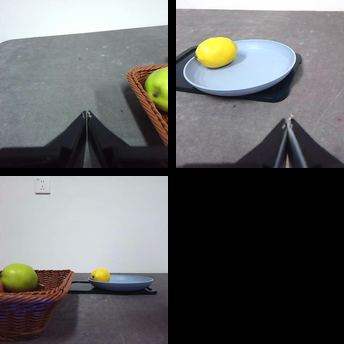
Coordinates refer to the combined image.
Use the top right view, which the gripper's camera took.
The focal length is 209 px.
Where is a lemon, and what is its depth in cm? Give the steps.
Location: (217, 51)
Edge pixels: (216, 37), (216, 68)
Span in pixels = 68 - 37 = 31 px
True span ≈ 5.8 cm
Depth = focal length * true span / span in pixels = 209 * 5.8 / 31 = 39.1 cm
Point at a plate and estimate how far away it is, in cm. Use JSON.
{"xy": [261, 68], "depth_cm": 40.3}
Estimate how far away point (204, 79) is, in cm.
37.4
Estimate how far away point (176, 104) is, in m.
0.34
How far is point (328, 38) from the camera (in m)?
0.53
